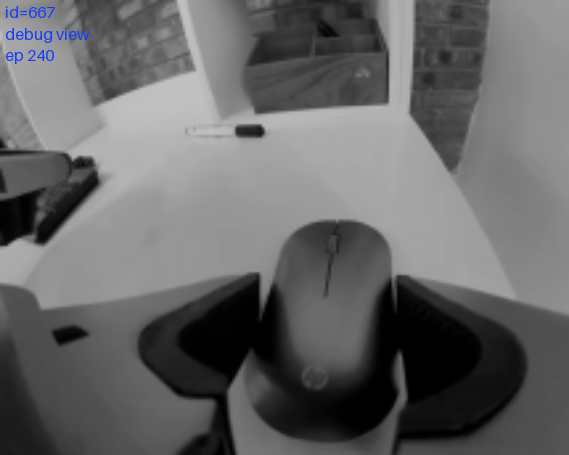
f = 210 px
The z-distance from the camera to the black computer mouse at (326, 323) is 8.3 centimetres.
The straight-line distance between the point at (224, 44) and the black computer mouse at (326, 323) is 39.5 centimetres.
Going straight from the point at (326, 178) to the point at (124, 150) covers 40.9 centimetres.
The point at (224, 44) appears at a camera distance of 27.1 centimetres.
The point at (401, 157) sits 17.9 centimetres from the camera.
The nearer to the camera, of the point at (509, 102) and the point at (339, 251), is the point at (339, 251).
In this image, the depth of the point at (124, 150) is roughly 36.7 centimetres.
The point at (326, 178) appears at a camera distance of 18.3 centimetres.
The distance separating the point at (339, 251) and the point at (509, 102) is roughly 57.7 centimetres.
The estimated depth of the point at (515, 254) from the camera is 35.3 centimetres.
